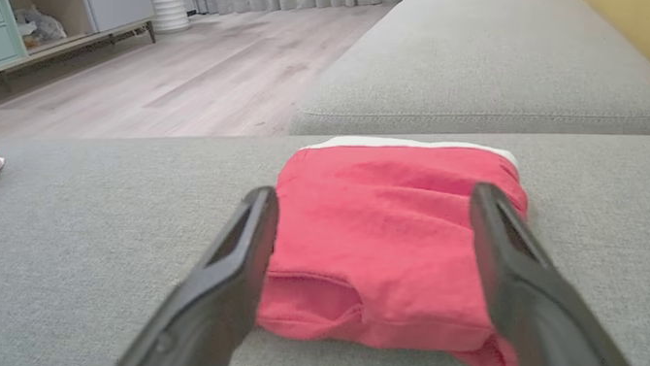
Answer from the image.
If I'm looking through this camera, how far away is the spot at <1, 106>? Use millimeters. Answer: Roughly 2149 mm from the viewpoint.
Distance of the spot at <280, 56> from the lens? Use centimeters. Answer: Approximately 237.8 cm.
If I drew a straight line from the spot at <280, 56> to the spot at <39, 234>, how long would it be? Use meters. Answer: They're about 2.116 m apart.
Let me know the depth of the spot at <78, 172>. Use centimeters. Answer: Its depth is about 46.7 cm.
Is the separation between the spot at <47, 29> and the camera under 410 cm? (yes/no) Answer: Yes
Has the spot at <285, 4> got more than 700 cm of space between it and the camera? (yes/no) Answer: No
